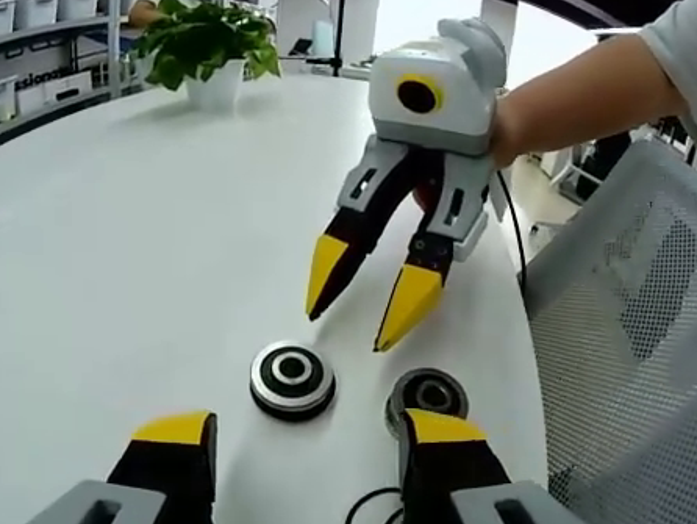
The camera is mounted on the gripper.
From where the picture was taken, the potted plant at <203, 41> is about 21.6 inches away.
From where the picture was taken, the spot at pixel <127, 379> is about 5.9 inches away.
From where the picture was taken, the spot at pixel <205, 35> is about 21.3 inches away.
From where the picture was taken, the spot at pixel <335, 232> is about 7.8 inches away.
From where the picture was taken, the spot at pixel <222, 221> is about 11.5 inches away.
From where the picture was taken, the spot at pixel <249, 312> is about 8.1 inches away.
